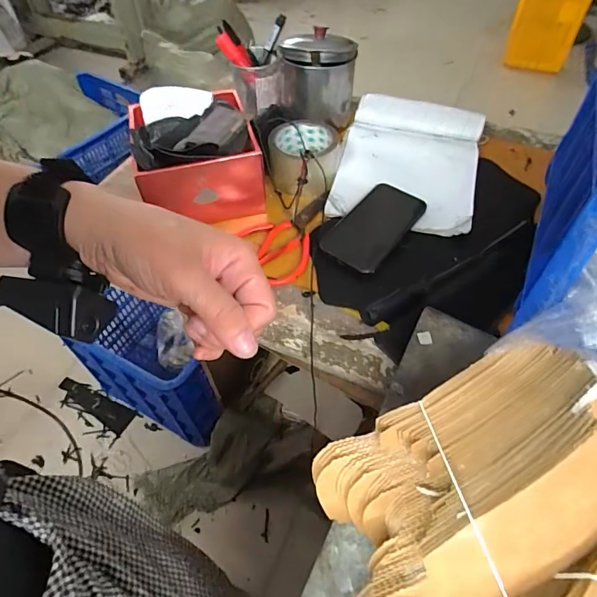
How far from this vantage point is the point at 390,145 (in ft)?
2.079

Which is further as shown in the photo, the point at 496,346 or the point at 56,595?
the point at 496,346

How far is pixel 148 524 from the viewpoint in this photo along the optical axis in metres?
0.347

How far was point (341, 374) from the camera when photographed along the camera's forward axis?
48.6 centimetres

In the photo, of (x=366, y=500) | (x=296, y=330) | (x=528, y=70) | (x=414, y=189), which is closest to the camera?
(x=366, y=500)

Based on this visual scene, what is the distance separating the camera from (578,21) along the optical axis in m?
2.074

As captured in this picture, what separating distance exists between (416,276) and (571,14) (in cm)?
241.9

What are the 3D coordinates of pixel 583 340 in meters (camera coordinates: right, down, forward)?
(0.183, 0.027, 0.270)

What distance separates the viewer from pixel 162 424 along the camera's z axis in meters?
1.128

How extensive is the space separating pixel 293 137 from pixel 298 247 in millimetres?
193

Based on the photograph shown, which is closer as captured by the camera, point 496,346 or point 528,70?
point 496,346

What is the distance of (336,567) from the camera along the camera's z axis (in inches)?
11.42

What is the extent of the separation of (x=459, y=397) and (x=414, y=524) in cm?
8.8

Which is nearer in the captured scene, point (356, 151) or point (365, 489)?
point (365, 489)

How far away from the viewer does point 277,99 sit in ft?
2.391

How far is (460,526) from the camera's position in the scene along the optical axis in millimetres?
238

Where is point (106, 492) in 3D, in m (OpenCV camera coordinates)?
(-0.148, 0.150, 0.325)

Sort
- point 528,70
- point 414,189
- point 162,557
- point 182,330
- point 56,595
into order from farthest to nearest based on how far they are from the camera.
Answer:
point 528,70, point 182,330, point 414,189, point 162,557, point 56,595

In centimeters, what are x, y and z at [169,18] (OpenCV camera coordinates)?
(-65.7, -143.3, 215.4)

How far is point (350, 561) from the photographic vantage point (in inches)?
11.54

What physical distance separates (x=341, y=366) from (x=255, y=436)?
50.3 cm

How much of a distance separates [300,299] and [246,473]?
60.8 cm

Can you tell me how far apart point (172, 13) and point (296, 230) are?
217.9 centimetres
